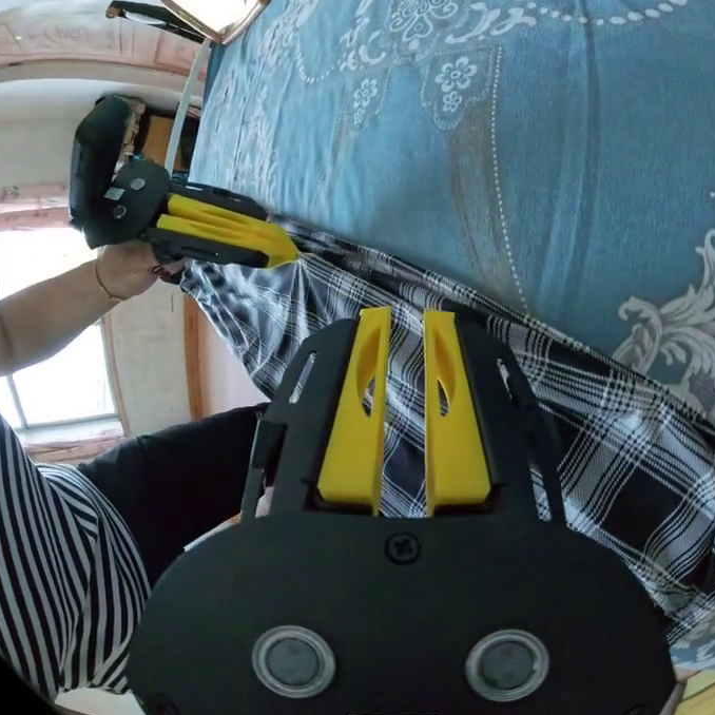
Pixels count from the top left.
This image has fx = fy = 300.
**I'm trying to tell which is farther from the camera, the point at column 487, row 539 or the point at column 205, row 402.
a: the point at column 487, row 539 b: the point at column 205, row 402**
b: the point at column 205, row 402

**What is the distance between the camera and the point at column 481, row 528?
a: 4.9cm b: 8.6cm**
a: 4.9cm

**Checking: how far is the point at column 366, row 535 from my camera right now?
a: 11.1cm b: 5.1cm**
b: 5.1cm

